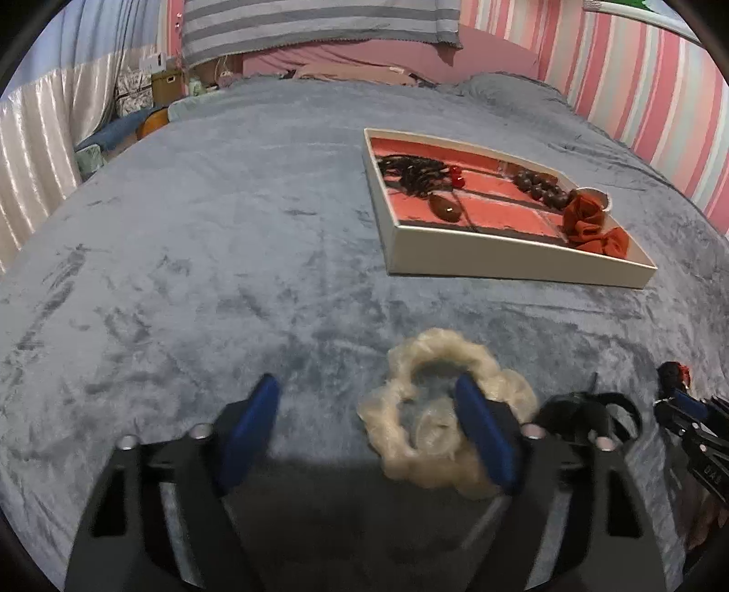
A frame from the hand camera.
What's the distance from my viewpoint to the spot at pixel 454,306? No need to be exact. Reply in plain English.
The depth is 16 centimeters.
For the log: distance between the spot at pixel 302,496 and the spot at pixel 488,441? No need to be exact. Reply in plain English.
Approximately 7 centimeters.
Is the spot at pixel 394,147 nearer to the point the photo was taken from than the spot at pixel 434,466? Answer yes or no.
No.
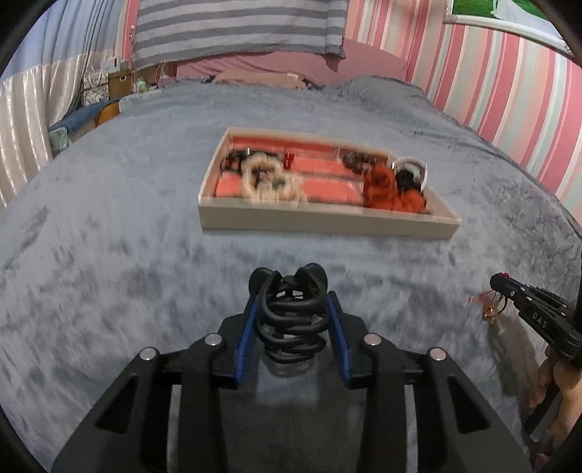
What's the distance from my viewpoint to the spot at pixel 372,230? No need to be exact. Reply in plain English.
The depth is 23 centimeters.
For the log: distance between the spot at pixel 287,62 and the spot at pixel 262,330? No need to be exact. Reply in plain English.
Approximately 192 centimeters.
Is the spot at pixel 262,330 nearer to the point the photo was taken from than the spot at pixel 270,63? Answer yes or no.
Yes.
